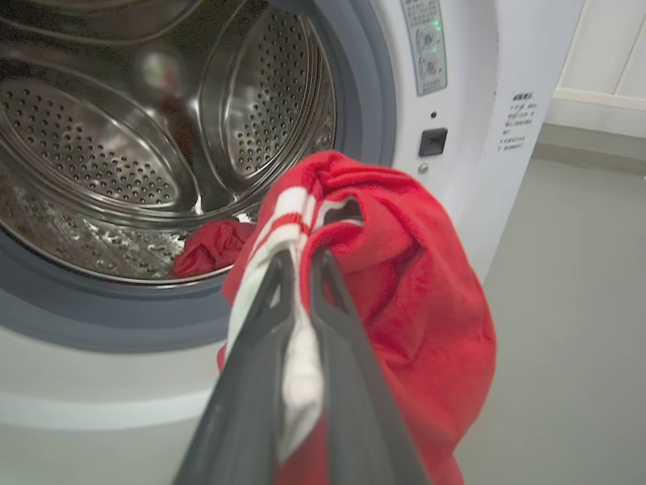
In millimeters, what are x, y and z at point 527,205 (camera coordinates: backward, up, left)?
(-1163, 118, -652)

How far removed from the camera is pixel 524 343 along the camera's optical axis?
0.730m

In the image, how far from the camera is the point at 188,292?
1.226 ft

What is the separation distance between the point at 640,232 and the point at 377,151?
1.185 m

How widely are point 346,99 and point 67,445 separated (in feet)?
1.320

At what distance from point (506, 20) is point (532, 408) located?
0.621m

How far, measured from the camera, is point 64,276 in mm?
319

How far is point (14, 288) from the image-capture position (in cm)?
25.4

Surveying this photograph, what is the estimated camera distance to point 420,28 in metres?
0.241

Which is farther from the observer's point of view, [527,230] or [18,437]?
[527,230]

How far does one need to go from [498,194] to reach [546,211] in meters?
0.980

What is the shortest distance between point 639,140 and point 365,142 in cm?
190.3

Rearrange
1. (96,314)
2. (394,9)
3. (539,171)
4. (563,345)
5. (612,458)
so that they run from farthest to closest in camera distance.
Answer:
1. (539,171)
2. (563,345)
3. (612,458)
4. (96,314)
5. (394,9)

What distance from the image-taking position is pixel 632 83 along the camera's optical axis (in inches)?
58.58

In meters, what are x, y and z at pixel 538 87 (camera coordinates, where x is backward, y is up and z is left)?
(-0.279, 0.120, -0.167)

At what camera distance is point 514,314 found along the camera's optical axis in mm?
792

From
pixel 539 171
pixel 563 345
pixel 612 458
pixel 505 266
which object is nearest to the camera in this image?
pixel 612 458

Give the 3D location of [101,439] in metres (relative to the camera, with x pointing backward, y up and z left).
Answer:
(-0.338, -0.192, 0.215)

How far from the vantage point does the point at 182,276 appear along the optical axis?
395 millimetres

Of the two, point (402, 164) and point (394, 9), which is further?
point (402, 164)

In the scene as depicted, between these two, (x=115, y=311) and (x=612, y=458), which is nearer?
(x=115, y=311)

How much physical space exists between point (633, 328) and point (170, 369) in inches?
35.69

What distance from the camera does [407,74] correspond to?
0.257 m
